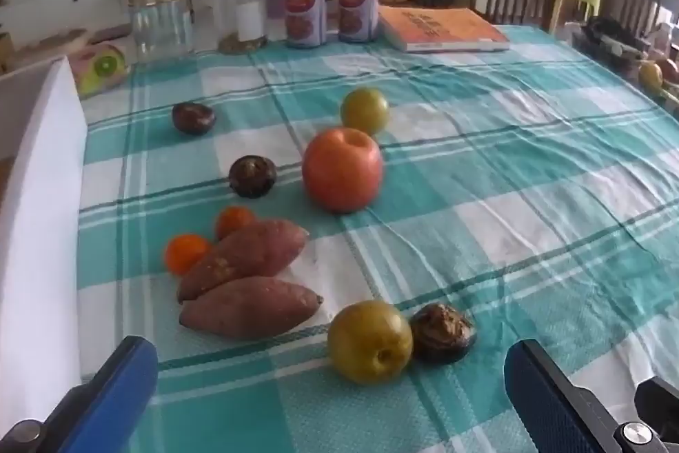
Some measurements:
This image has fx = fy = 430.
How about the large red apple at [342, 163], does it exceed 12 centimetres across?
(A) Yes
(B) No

(B) No

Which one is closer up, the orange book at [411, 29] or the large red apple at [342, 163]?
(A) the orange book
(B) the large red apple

(B) the large red apple

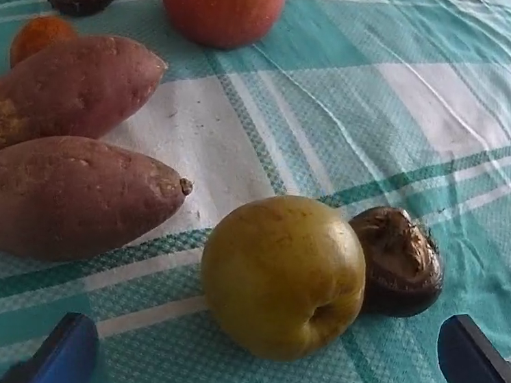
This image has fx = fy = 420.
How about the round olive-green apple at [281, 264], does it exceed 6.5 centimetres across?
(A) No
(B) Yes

(A) No

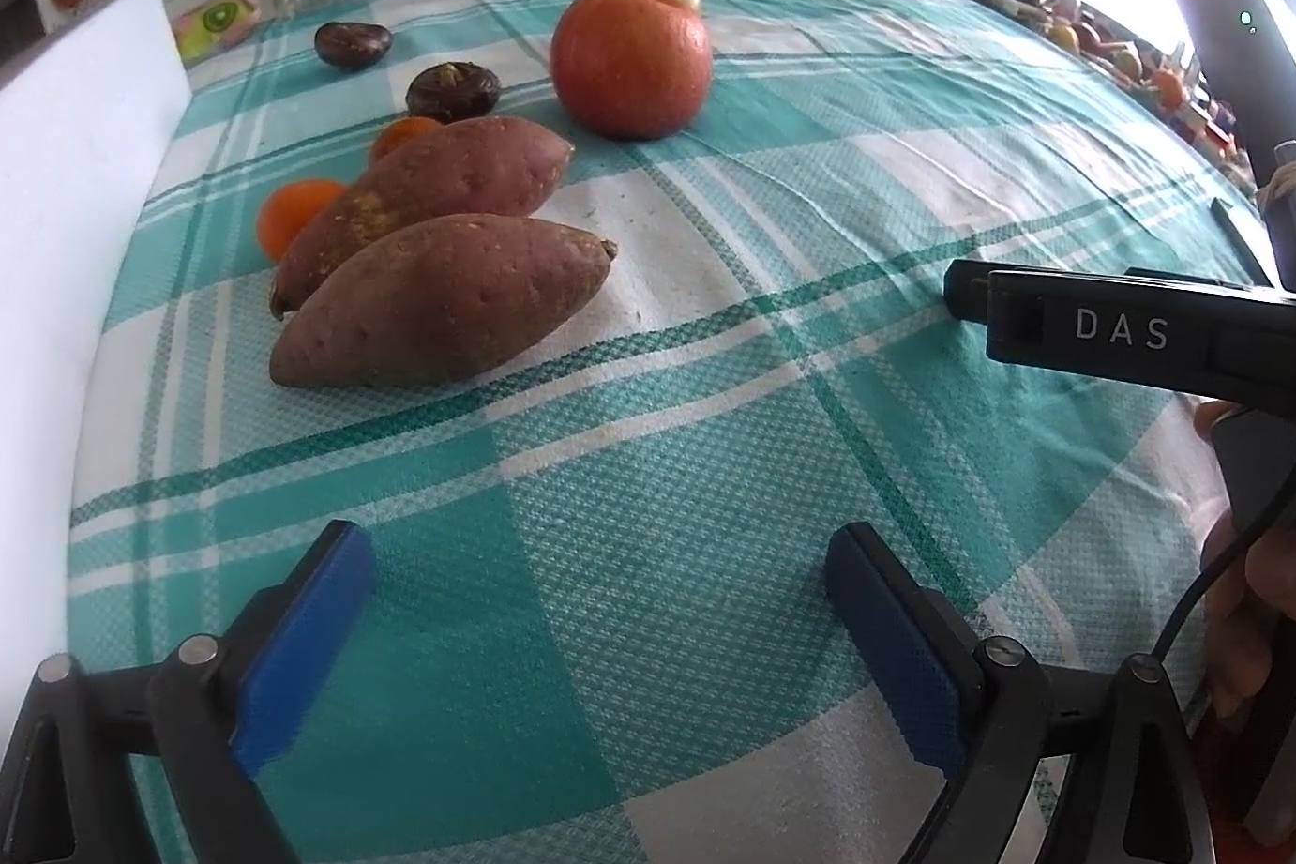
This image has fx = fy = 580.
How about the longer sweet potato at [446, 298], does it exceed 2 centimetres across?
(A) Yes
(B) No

(A) Yes

